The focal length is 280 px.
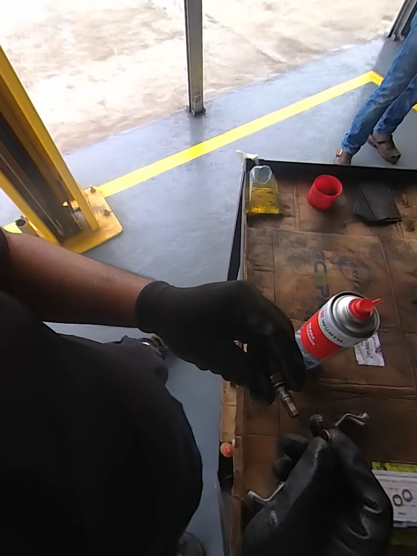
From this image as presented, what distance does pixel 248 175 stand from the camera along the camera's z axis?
0.707m

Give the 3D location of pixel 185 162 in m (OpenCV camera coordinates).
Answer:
(-0.157, -0.788, 1.930)

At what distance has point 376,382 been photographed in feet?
1.685

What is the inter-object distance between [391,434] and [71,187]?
1570 mm

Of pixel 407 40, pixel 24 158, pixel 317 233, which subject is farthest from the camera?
pixel 407 40

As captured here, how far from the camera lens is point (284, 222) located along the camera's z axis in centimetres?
67.6

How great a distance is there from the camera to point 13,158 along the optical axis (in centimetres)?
121.1

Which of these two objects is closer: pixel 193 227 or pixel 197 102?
pixel 193 227

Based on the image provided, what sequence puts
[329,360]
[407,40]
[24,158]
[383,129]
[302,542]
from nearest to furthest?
[302,542] < [329,360] < [24,158] < [407,40] < [383,129]

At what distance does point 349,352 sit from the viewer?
53.3 cm

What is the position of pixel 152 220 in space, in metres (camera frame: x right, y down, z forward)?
(-0.332, -0.341, 1.695)

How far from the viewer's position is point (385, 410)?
49.1 centimetres

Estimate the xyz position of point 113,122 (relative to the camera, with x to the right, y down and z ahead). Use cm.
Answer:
(-69.5, -113.7, 206.6)

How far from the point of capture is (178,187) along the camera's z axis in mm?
1829

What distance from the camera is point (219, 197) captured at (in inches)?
70.96

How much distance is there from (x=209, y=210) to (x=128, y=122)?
100.6 cm

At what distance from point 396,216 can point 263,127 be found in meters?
1.813

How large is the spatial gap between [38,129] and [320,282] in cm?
123.0

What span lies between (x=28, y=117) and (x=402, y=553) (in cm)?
152.4

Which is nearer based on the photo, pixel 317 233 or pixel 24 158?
pixel 317 233

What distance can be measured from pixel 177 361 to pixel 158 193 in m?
1.068

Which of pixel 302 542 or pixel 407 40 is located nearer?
pixel 302 542

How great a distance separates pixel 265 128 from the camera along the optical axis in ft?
7.252
